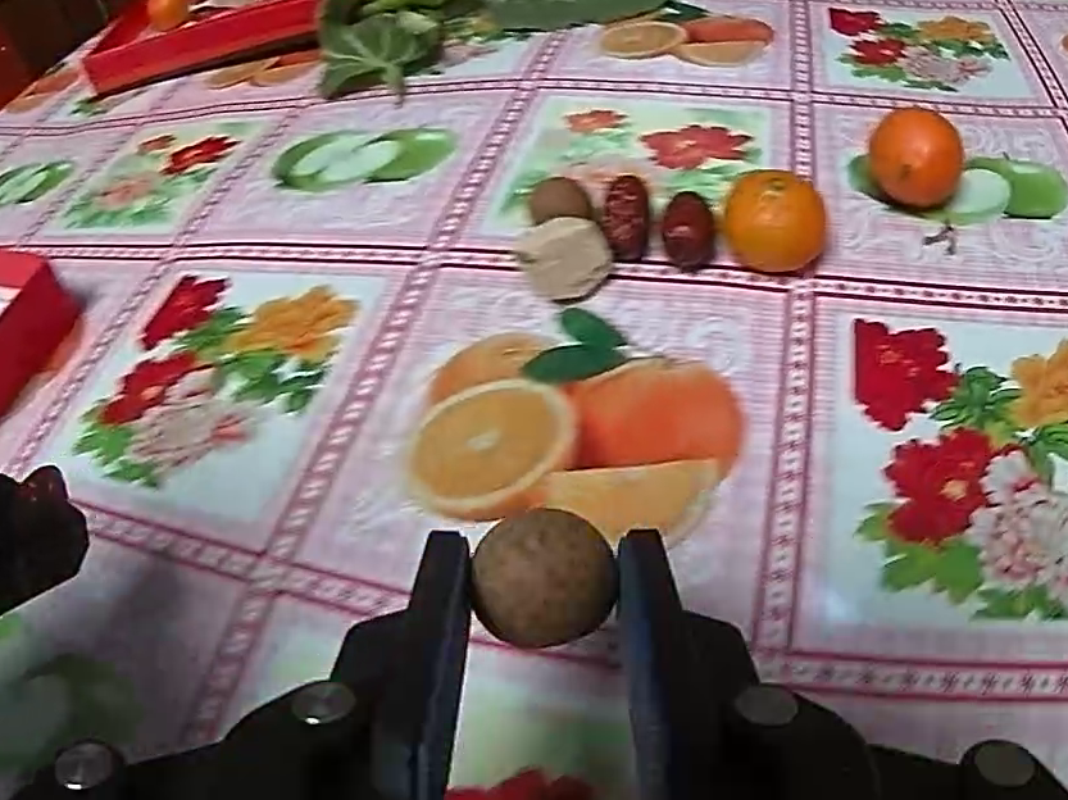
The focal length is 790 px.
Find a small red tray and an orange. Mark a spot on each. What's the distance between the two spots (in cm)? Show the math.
Small red tray: pixel (130, 54), depth ≈ 44.0 cm
Orange: pixel (777, 221), depth ≈ 22.1 cm
Gap in the image plane ≈ 37.2 cm
Depth gap = 44.0 − 22.1 = 21.9 cm
Total distance = √(gap in the image plane² + depth gap²) = √(37.2² + 21.9²) = 43.2 cm
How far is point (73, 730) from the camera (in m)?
0.16
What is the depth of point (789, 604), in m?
0.16
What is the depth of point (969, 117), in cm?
28.5
